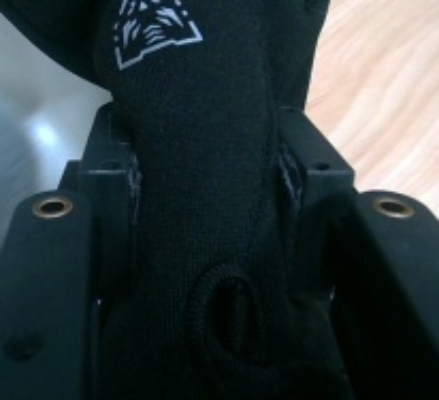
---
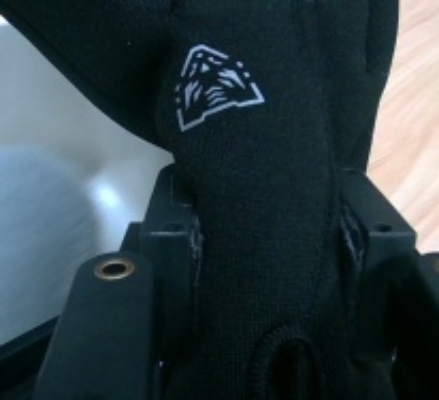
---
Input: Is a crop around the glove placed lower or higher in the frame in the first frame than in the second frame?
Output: Higher
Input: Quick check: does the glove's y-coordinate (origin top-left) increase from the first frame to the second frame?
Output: Yes
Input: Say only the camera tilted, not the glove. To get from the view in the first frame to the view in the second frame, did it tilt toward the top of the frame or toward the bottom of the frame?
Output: Toward the top of the frame
